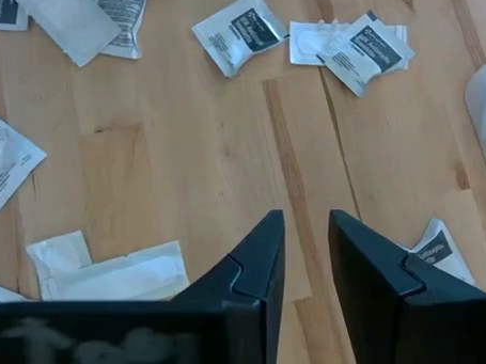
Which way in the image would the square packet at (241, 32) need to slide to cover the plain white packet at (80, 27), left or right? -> left
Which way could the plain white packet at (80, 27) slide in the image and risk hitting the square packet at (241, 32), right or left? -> right
